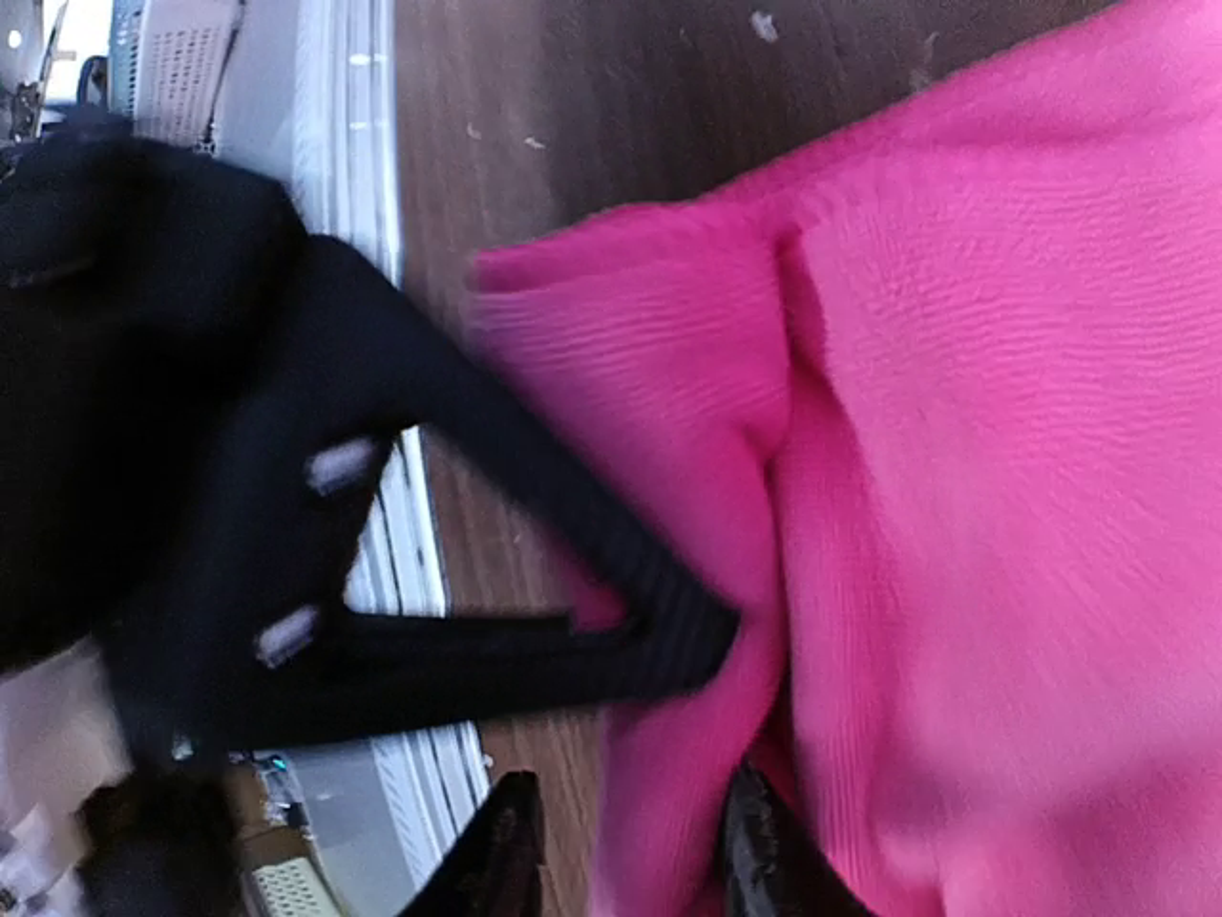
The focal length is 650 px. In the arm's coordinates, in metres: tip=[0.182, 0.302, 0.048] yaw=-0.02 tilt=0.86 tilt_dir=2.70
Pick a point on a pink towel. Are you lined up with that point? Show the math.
Pink towel: at (902, 377)
Going straight down, the gripper lands at: (783, 710)
Offset right in the image ~ 0.023 m
Offset up in the image ~ 0.065 m
Image right, in the arm's axes = (cos(yaw), sin(yaw)) = (cos(-0.02), sin(-0.02)) = (1.000, -0.020)
Image up, in the arm's axes = (-sin(yaw), cos(yaw)) = (0.020, 1.000)
Move = offset right * image right + offset up * image up = 0.023 * (1.000, -0.020) + 0.065 * (0.020, 1.000) = (0.024, 0.065) m
Goal = tip + move = (0.182, 0.302) + (0.024, 0.065) = (0.206, 0.367) m
Length of the move = sqrt(0.024**2 + 0.065**2) = 0.069 m
Lined up (within 0.02 m)? 0.069 >= 0.02, so no
